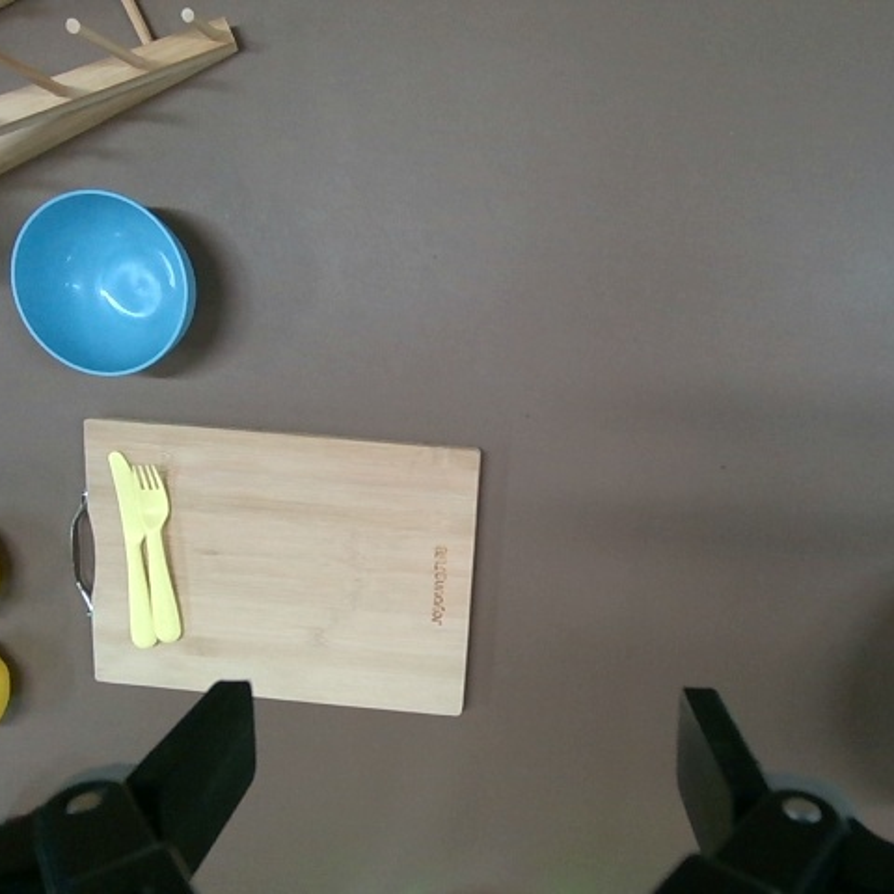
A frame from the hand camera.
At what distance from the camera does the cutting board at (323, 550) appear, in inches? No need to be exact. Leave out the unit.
24

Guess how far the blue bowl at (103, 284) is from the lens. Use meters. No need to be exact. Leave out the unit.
0.57

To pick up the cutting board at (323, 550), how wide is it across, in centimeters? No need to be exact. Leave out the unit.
32

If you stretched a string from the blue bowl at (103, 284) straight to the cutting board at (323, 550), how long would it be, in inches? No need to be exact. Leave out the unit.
11

